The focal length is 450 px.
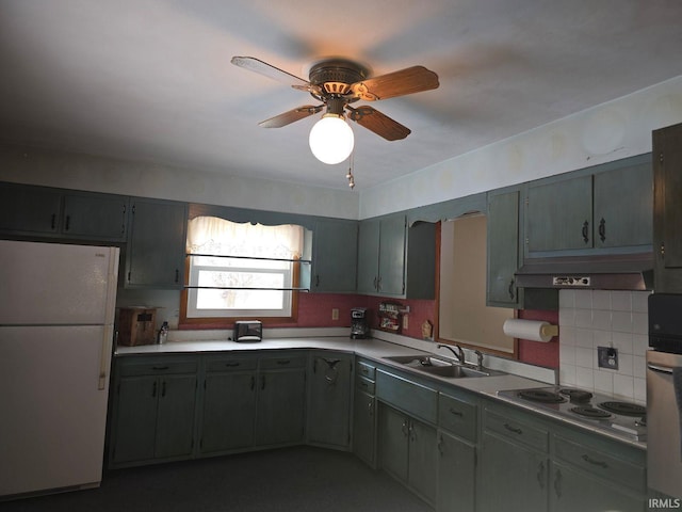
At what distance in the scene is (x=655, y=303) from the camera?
1.69m

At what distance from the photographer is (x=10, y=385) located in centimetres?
289

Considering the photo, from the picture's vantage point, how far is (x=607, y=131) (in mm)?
2355

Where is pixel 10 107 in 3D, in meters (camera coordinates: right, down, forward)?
(-2.03, -0.91, 2.74)

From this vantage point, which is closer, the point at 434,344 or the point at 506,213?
the point at 506,213

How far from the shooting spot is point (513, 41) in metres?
1.80

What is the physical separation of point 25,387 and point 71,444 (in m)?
0.49

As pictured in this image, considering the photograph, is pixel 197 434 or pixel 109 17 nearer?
pixel 109 17

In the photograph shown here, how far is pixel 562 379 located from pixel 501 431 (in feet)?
2.07

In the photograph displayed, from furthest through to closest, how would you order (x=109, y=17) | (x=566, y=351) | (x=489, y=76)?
(x=566, y=351)
(x=489, y=76)
(x=109, y=17)

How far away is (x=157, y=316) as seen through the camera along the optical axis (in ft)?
13.1

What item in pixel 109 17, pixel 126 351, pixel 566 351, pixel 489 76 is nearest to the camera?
pixel 109 17

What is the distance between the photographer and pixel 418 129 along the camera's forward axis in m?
2.86

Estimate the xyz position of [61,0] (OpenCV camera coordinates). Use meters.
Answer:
(-1.03, -0.94, 1.64)

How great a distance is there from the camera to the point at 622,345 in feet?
7.98

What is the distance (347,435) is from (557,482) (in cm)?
203

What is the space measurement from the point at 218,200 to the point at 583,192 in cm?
302

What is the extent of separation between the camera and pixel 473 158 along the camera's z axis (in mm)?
3281

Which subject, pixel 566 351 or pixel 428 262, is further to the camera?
pixel 428 262

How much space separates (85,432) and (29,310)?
0.91 metres

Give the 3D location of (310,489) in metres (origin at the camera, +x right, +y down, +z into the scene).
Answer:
(-0.22, 1.67, 3.21)

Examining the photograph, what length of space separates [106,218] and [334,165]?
193cm

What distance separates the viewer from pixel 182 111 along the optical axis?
8.78ft
